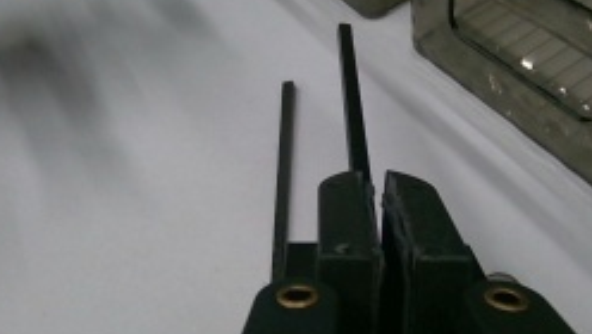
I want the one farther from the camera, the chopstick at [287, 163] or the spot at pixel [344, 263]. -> The chopstick at [287, 163]
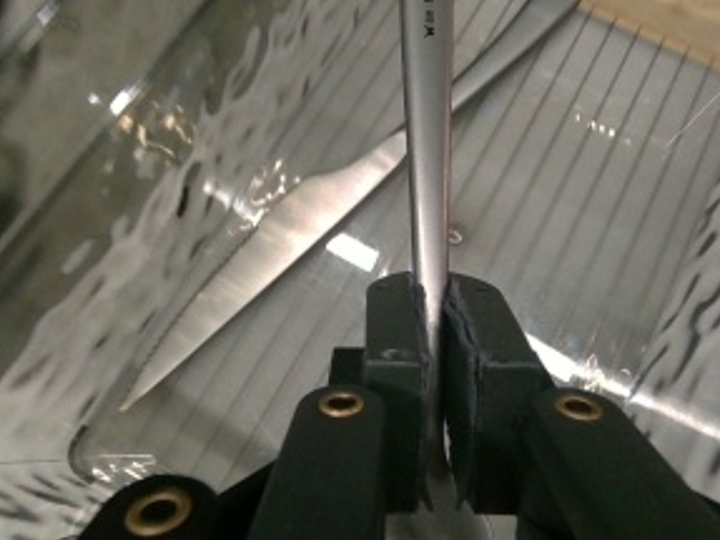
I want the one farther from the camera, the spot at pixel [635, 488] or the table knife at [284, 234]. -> The table knife at [284, 234]
